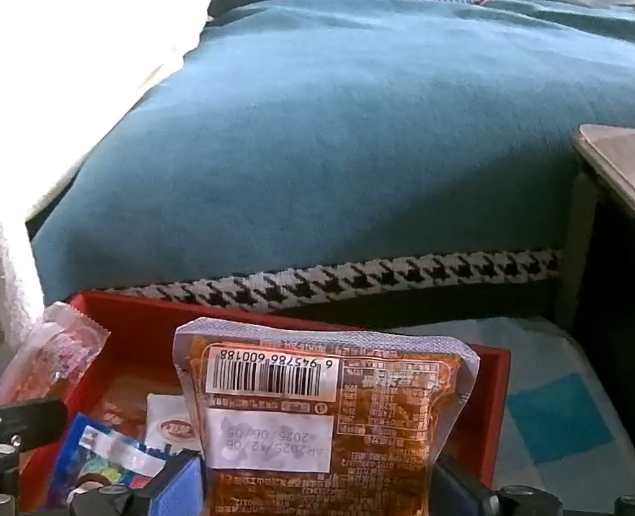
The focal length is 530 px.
Q1. Locate a barcode and estimate the distance from the camera (m).
A1. [273, 373], 0.132 m

Q2. How far do you reckon the surface at [345, 76] is from the surface at [272, 247]?
A2. 0.144 m

Q3. Point to a blue checked cloth.
A3. [551, 421]

